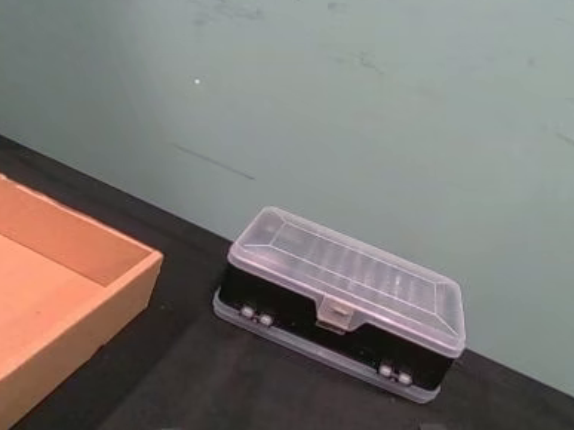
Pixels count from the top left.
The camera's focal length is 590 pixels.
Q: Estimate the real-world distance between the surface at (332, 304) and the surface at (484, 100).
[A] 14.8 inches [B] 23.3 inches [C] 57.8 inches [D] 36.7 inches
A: A
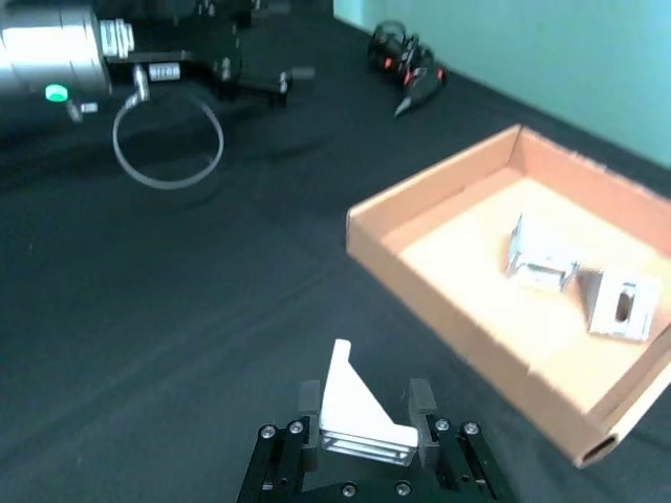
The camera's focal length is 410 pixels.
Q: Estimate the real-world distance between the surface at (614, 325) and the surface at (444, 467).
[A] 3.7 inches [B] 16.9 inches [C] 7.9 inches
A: C
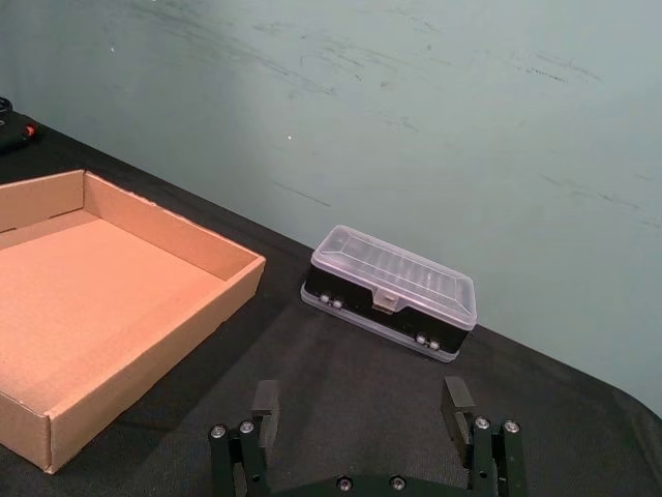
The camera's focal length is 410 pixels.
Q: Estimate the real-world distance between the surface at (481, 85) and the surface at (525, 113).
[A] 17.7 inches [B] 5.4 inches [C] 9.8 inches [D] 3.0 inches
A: D
